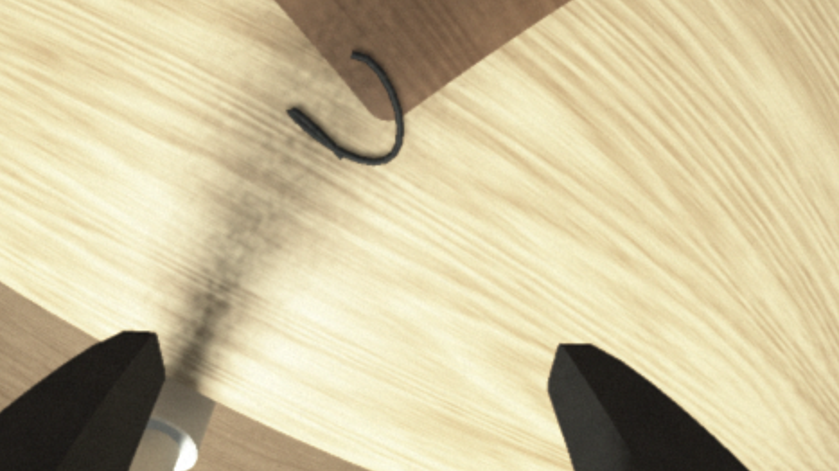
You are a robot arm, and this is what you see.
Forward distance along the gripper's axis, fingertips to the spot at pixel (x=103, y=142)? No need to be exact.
29 centimeters

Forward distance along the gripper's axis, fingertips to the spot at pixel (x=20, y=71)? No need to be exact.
29 centimeters

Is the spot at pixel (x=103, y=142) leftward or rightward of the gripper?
Left

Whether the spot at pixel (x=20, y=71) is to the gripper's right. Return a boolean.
False

